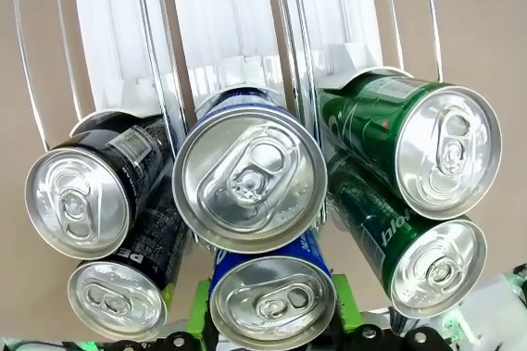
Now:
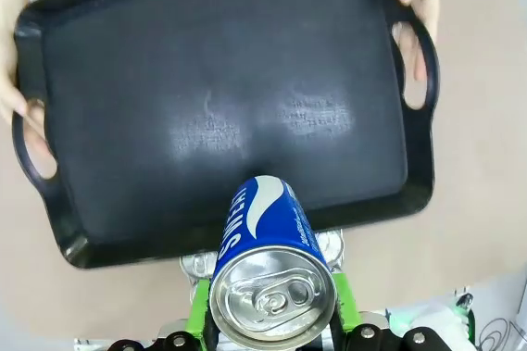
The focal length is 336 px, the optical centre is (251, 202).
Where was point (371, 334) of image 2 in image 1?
on the gripper
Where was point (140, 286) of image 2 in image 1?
[35, 258]
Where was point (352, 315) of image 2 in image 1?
on the gripper
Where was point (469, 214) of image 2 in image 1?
out of view
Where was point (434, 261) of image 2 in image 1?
out of view
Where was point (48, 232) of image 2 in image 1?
out of view
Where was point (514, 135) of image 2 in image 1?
out of view
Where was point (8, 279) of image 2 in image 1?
out of view
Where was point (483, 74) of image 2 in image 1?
out of view
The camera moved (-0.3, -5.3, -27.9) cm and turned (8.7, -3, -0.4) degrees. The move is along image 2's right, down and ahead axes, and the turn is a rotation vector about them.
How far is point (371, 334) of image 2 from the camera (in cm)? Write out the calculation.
In image 1: it moves with the camera, so can't triangulate
Depth ~ 10.0 cm
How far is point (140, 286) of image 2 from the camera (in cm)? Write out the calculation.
In image 1: (35, 258)
Lens distortion: too large to triangulate
Depth ~ 56.2 cm
